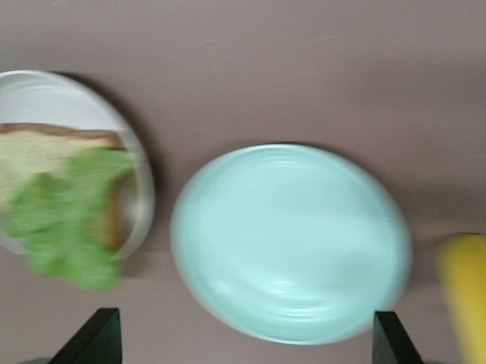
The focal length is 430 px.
Operator: Is the plate seen at column 290, row 241 more than 90 millimeters wide, edge to edge?
Robot: Yes.
Operator: In this picture, how far from the camera is the plate seen at column 290, row 241?
Robot: 394 millimeters.
